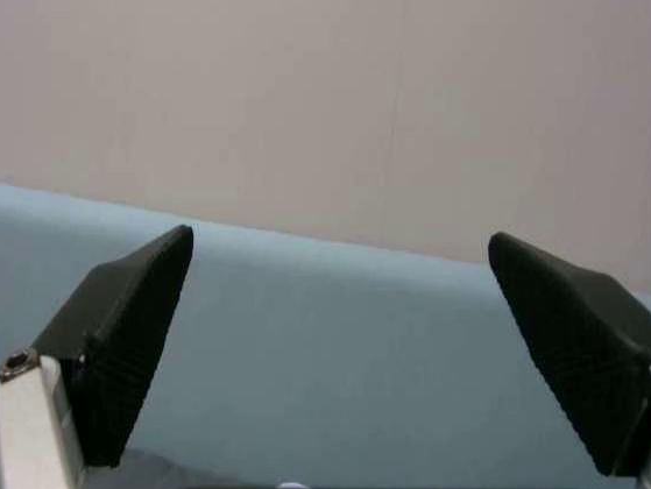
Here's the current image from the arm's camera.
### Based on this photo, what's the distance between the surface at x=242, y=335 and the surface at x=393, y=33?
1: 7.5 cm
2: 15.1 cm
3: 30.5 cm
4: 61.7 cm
4: 61.7 cm

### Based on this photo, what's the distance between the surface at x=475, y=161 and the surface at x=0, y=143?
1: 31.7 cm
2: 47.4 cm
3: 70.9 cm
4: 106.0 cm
4: 106.0 cm

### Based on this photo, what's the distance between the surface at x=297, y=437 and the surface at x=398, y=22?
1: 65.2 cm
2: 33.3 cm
1: 65.2 cm

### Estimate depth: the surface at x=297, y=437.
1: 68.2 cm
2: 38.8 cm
2: 38.8 cm

